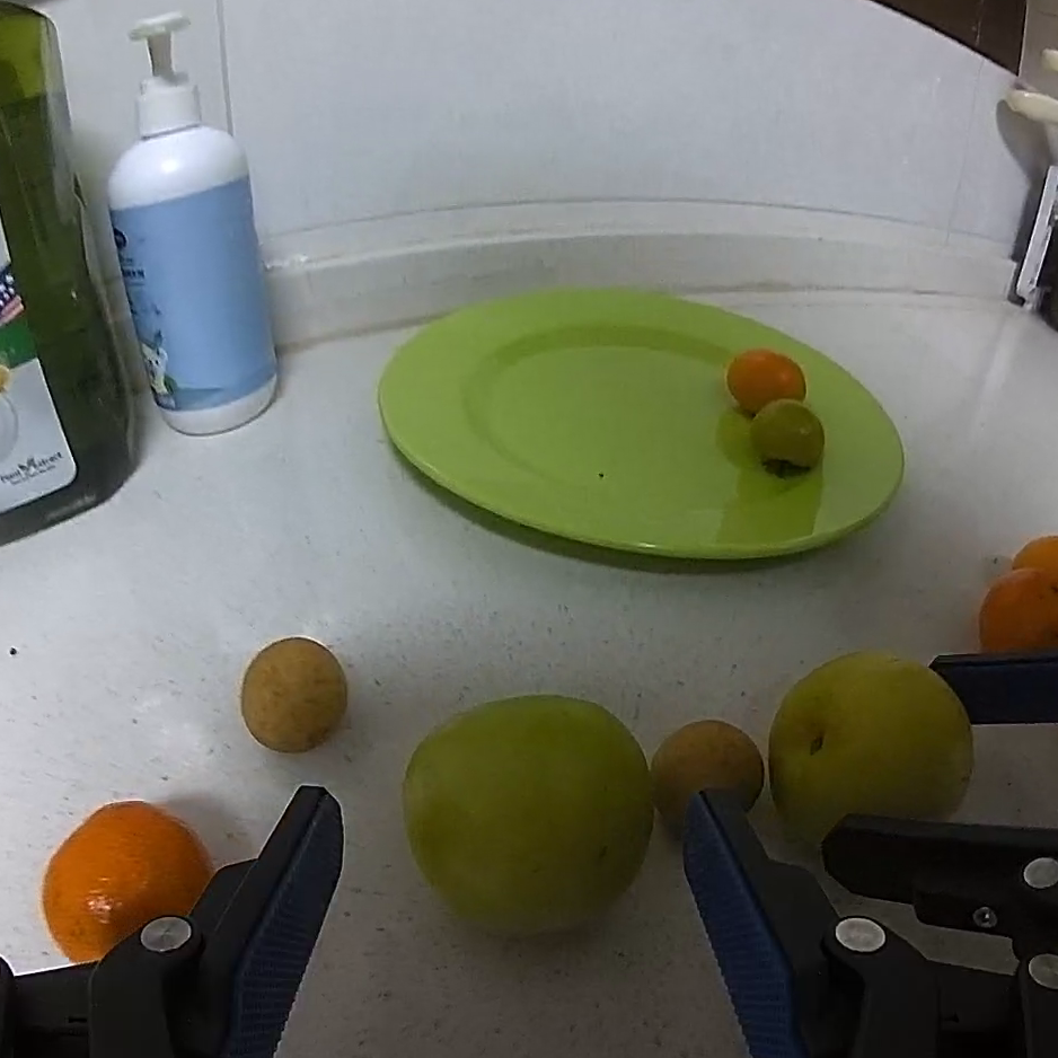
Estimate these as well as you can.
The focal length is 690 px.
(1) If a reach ended at the orange at (134, 867) instead of the green apple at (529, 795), which way must the arm go to fix it, right or left?
Solution: right
(2) Would the orange at (134, 867) have to move rightward in the image to sit directly above or below the green apple?
Solution: yes
